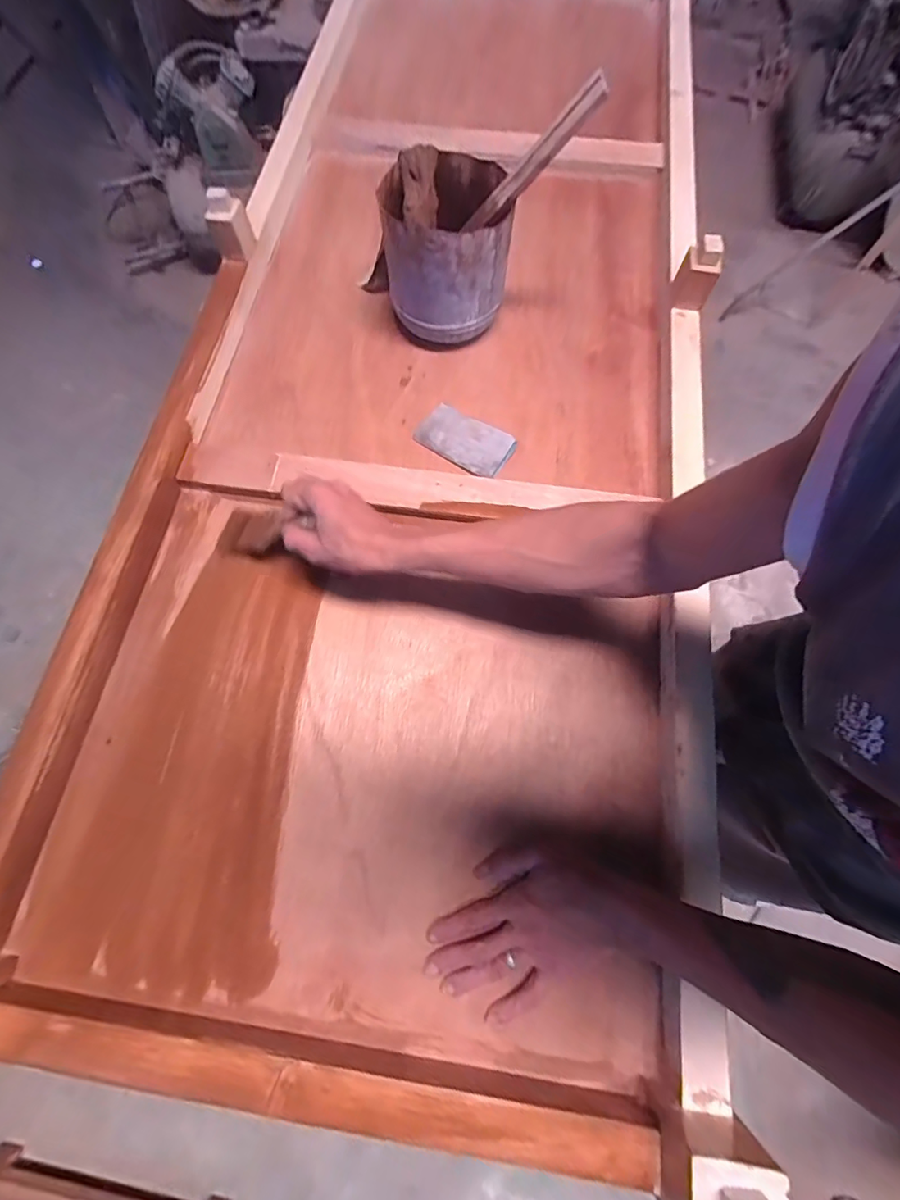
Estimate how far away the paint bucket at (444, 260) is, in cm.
59.2
